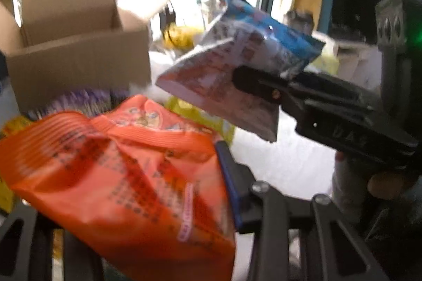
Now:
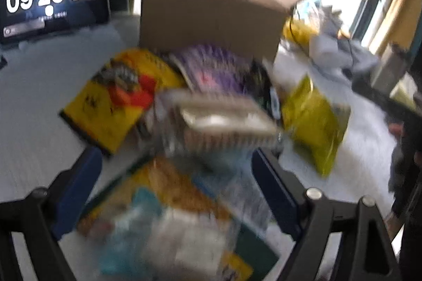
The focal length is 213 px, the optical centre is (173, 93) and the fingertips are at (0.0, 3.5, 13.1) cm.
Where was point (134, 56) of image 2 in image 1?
[12, 126]
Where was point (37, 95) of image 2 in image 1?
out of view
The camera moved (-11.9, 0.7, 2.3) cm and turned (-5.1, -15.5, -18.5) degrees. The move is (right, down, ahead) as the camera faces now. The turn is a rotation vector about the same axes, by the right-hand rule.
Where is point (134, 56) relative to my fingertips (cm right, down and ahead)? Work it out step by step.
Match in image 1: (12, 126)
Lens distortion: too large to triangulate
Depth by eye ≈ 29.5 cm
Right of the camera = (x - centre x) * depth / focal length = (134 - 173) * 29.5 / 213 = -5.4 cm
Down from the camera = (y - centre y) * depth / focal length = (56 - 93) * 29.5 / 213 = -5.1 cm
Offset = (right, down, depth) - fingertips = (-5.4, -5.1, 29.5) - (0.0, 3.5, 13.1) = (-5.4, -8.6, 16.4) cm
Between the fingers? no
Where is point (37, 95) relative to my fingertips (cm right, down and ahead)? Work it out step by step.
Match in image 1: out of view, so can't triangulate
Depth by eye ≈ 27.5 cm
Right of the camera ≈ -20.5 cm
Down from the camera ≈ 0.4 cm
Offset = (right, down, depth) - fingertips = (-20.5, 0.4, 27.5) - (0.0, 3.5, 13.1) = (-20.5, -3.1, 14.4) cm
Between the fingers? no
